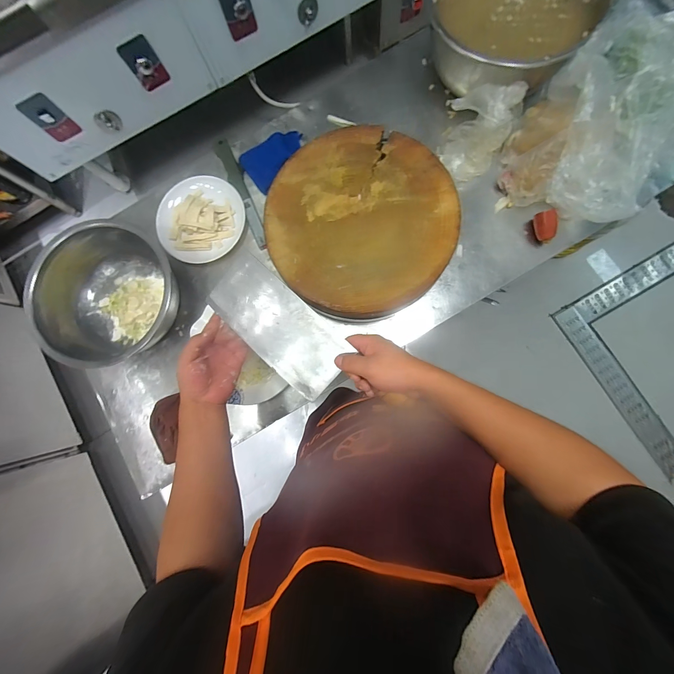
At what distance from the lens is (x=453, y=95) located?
2.211ft

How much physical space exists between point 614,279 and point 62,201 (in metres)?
2.72

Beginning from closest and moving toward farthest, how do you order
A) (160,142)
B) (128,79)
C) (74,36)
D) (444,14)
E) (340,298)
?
(340,298) < (444,14) < (74,36) < (128,79) < (160,142)

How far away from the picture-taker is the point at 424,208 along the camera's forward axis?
56.4cm

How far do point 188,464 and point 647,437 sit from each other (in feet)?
5.84

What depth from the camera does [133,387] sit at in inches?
25.67

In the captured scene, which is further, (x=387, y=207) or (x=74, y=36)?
(x=74, y=36)

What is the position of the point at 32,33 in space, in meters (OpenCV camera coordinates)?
(-0.846, -0.842, 0.845)

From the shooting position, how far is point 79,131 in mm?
1118

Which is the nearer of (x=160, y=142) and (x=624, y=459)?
(x=624, y=459)

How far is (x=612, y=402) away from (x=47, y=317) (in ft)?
6.33

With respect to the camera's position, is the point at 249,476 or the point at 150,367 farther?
the point at 249,476

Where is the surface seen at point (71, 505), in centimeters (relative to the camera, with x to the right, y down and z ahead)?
(-112.9, 71.6, 129.2)

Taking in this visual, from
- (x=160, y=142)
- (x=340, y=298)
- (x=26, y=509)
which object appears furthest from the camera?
(x=160, y=142)

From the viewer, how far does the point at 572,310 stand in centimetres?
138.6

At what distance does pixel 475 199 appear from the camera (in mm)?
648

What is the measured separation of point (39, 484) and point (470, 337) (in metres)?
1.93

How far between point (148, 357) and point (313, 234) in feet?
1.42

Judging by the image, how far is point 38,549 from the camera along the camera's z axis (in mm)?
1239

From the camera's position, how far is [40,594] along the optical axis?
123.3 centimetres

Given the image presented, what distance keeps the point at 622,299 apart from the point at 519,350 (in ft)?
1.66

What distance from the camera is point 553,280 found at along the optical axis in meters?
1.39

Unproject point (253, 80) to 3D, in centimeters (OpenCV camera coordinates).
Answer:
(-35.9, -110.5, 131.2)
